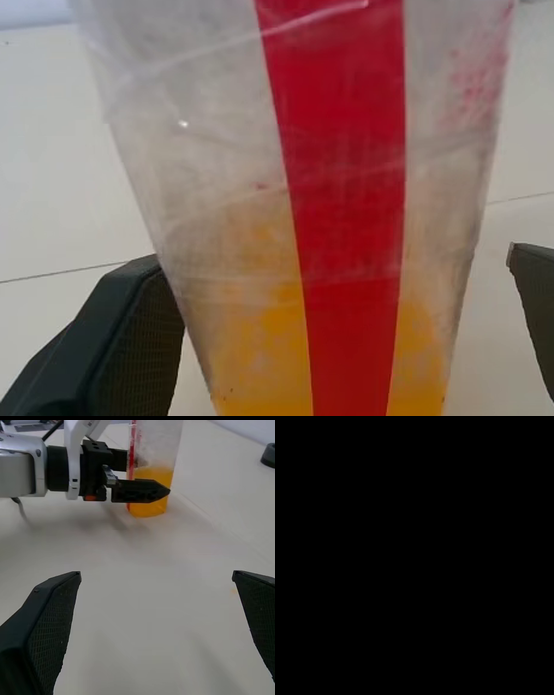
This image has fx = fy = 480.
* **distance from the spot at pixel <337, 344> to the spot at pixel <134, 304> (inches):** 1.2
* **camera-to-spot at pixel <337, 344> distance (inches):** 2.6
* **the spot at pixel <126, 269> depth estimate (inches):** 3.1
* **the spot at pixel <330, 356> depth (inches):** 2.6
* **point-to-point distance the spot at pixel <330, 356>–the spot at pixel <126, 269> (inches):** 1.4
